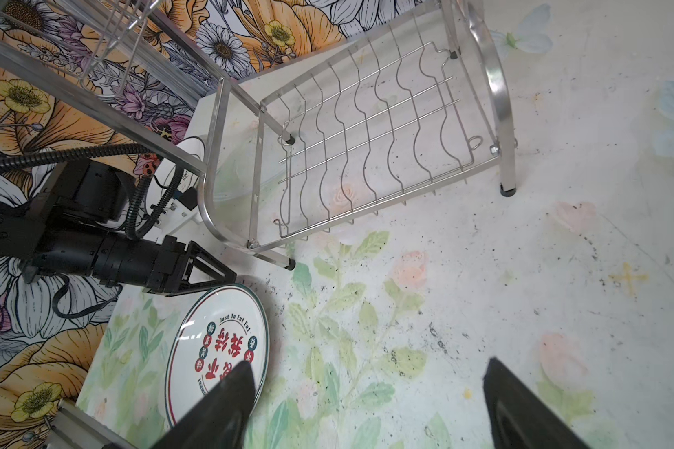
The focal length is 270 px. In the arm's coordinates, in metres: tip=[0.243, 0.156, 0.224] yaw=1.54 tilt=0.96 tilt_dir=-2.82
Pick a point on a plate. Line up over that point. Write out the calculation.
Plate: at (216, 354)
Where the gripper would land: (464, 356)
Error right in the picture ≈ -0.350 m
Error up in the picture ≈ -0.006 m
Picture right, in the arm's axes = (cos(yaw), sin(yaw)) = (cos(1.54), sin(1.54)) = (0.031, 1.000)
Picture up, in the arm's axes = (-sin(yaw), cos(yaw)) = (-1.000, 0.031)
Move = error right × picture right + error up × picture up = -0.350 × (0.031, 1.000) + (-0.006) × (-1.000, 0.031) = (-0.005, -0.350) m
New position = tip + move = (0.243, 0.156) + (-0.005, -0.350) = (0.238, -0.194) m
Distance to move = √((-0.005)² + (-0.350)²) = 0.350 m
Already lined up (within 0.02 m)? 0.350 ≥ 0.02, so no
